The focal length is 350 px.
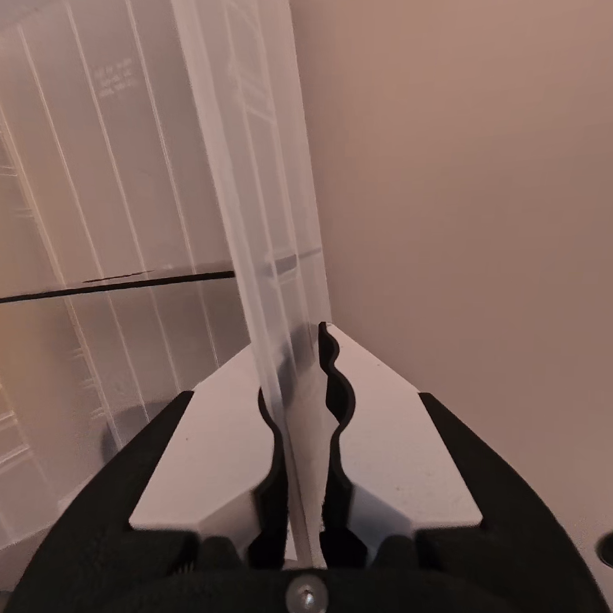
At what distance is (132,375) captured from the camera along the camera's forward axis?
24.6cm

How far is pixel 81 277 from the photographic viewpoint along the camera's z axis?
23.6cm

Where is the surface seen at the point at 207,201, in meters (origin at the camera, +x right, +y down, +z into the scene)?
(-0.054, -0.054, 0.205)

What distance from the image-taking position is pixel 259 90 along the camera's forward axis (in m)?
0.114

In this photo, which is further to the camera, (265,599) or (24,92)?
(24,92)

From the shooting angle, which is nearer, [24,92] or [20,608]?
[20,608]

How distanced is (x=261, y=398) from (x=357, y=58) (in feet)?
0.577

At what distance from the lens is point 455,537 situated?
0.057 metres

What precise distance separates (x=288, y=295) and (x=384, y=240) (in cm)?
10.3

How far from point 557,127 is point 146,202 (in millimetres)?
214

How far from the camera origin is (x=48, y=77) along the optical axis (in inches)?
8.43

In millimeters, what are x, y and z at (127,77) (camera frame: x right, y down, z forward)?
(-92, -115, 202)

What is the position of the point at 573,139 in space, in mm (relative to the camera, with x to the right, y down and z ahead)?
(124, -74, 174)

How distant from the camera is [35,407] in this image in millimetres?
230

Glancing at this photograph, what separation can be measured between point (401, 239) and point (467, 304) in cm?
5.2

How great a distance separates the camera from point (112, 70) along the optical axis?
0.204 meters

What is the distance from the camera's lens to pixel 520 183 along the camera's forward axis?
18.2cm

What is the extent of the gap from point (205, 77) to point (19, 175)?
214 mm

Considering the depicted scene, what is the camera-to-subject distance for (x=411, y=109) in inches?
7.40

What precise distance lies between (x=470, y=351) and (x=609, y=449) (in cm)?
10.0
